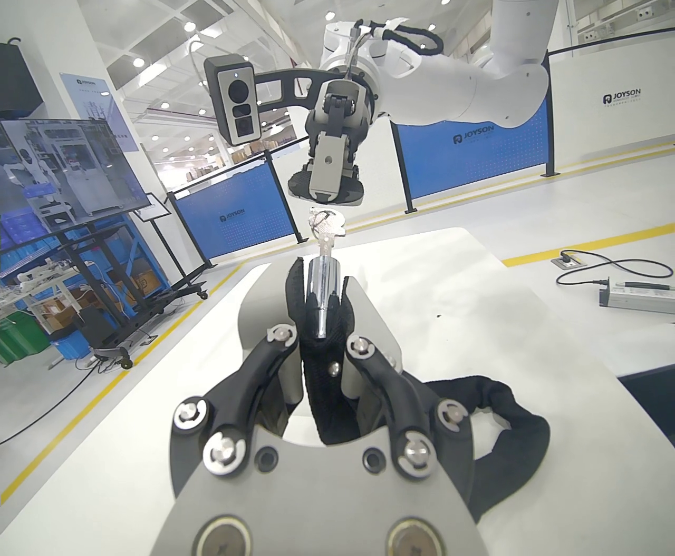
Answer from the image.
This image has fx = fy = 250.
Along the optical axis, the spot at x=67, y=297 is offset behind the spot at x=495, y=399 by 174.7 centimeters.
Of the pair the spot at x=282, y=27 and the spot at x=425, y=299, the one farther out is the spot at x=282, y=27.
The spot at x=398, y=109 appears at a camera distance of 28.8 centimeters.
Of the spot at x=329, y=394 and the spot at x=177, y=447, the one farther from the camera is the spot at x=329, y=394.
